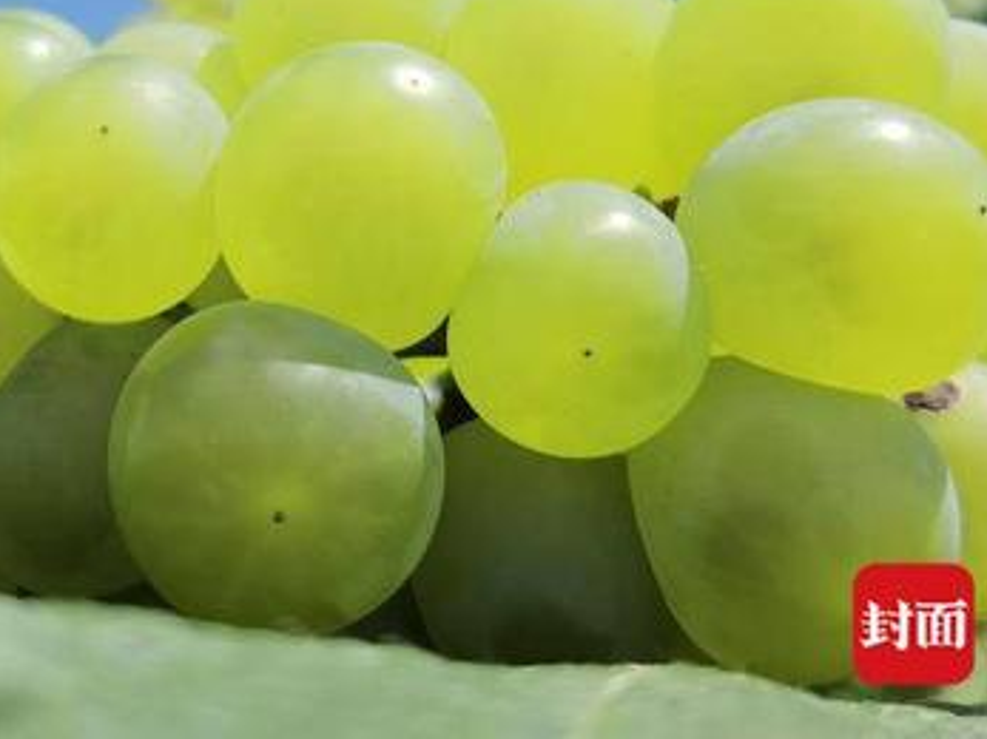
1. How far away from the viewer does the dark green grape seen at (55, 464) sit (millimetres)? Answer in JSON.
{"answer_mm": 191}
